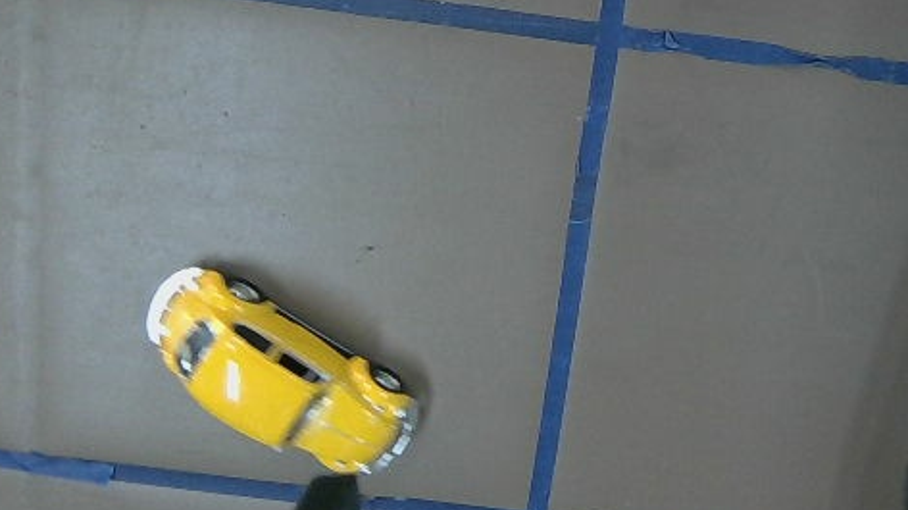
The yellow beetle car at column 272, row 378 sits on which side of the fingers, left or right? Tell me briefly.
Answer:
Easy: left.
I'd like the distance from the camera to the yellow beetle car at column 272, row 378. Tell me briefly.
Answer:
Roughly 395 millimeters from the viewpoint.
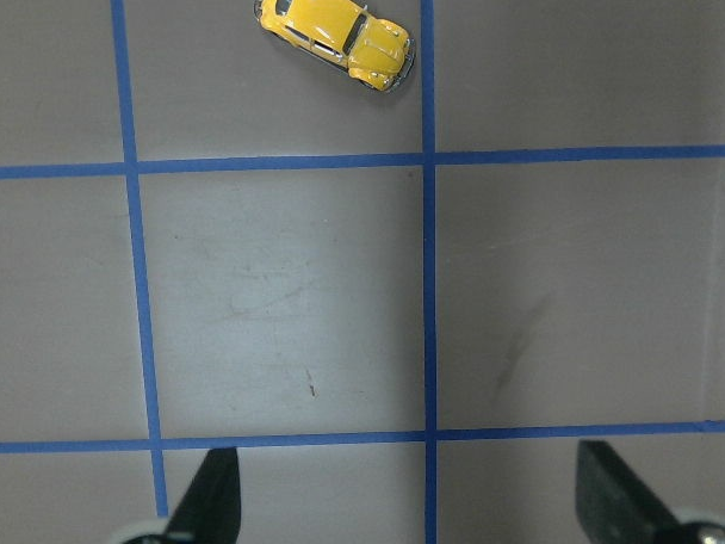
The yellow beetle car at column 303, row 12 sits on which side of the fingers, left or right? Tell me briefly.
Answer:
Easy: left.
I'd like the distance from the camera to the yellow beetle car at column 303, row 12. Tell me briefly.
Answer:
Roughly 409 millimeters from the viewpoint.
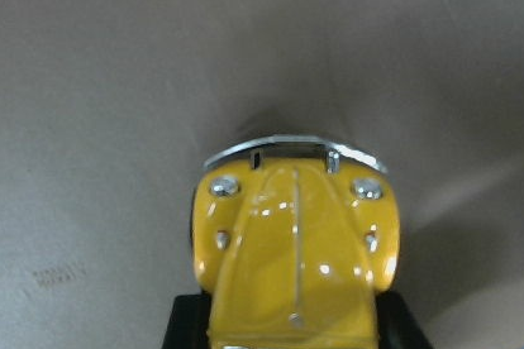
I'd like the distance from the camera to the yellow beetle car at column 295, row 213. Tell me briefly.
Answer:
Roughly 136 millimeters from the viewpoint.
